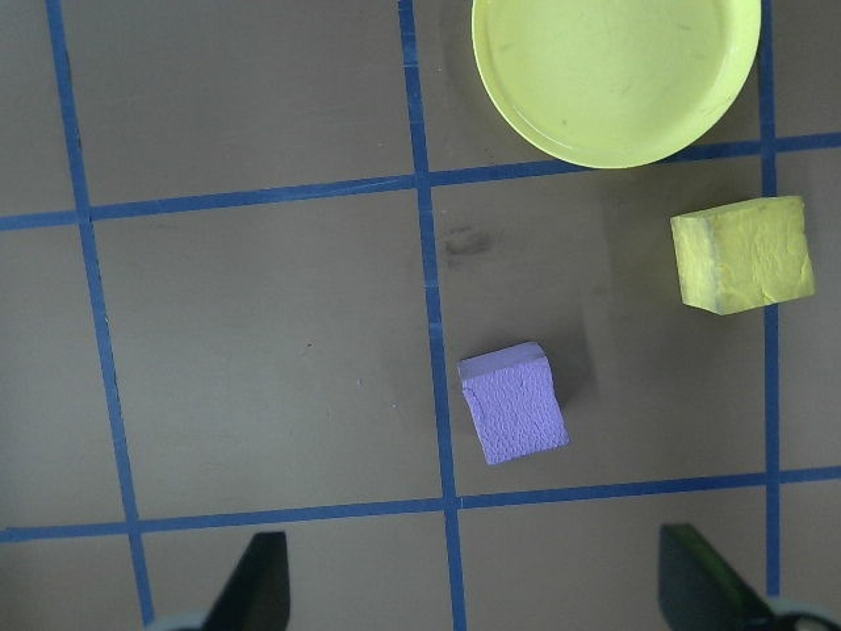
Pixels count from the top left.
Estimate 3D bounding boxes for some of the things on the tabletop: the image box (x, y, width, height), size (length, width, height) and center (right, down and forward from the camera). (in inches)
yellow block: [671, 196, 144, 118], [2.5, 2.4, 2.4], [8.0, -1.6, 15.4] in
purple block: [457, 343, 112, 121], [2.4, 2.1, 2.5], [2.4, 2.1, 16.1] in

